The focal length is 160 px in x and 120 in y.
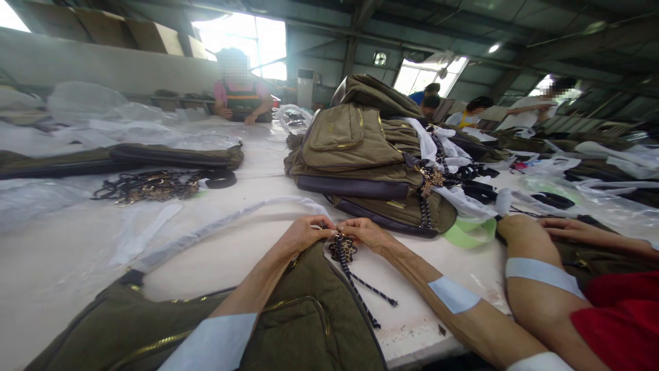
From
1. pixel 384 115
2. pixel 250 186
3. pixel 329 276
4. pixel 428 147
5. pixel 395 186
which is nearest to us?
pixel 329 276

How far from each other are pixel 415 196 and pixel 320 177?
0.817 feet

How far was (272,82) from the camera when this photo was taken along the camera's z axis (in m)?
5.62

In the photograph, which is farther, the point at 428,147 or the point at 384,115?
the point at 384,115

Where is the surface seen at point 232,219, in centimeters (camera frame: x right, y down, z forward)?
(-20.3, 9.5, 33.1)

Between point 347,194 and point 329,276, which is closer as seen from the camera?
point 329,276

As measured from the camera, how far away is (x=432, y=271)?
0.26m

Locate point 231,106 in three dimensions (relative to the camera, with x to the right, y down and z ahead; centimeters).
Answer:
(-87.4, -89.7, 141.0)

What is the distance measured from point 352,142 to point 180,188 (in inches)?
19.72

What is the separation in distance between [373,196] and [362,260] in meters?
0.17

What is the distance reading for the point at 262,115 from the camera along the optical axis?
1.30 m

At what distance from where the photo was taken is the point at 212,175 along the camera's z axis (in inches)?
20.65

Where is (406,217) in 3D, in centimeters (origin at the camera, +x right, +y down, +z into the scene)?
(18.0, 10.4, 38.0)

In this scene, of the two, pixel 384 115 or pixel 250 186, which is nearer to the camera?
pixel 384 115

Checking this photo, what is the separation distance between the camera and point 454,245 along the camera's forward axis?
0.38 m

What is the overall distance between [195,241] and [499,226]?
2.265 feet

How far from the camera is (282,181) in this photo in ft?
1.88

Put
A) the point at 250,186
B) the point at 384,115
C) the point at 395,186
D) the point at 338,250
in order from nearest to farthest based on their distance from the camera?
the point at 338,250, the point at 395,186, the point at 384,115, the point at 250,186

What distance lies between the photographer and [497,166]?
89.9 cm

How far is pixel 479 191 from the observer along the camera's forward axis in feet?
1.93

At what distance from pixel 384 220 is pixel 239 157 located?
58.2 cm

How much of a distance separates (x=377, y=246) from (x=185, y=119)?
5.259 ft

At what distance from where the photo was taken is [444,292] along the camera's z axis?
9.42 inches
